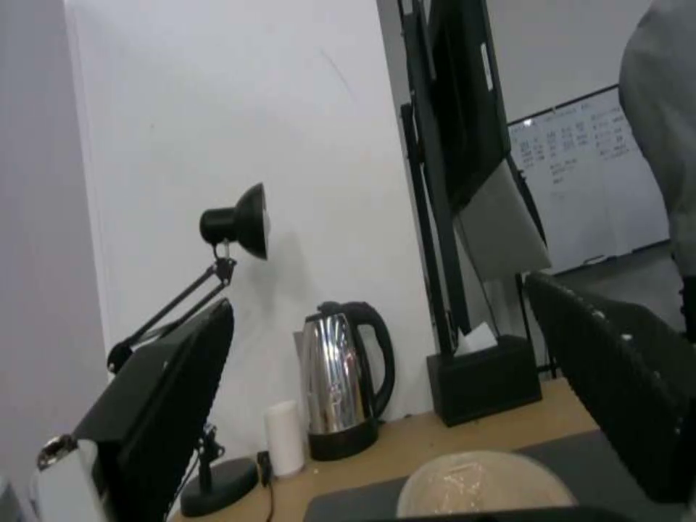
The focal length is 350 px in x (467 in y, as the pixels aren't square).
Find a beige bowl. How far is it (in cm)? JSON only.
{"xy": [475, 481], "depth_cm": 38.4}
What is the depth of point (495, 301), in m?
2.80
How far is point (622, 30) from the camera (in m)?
2.67
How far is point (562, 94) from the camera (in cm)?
272.7
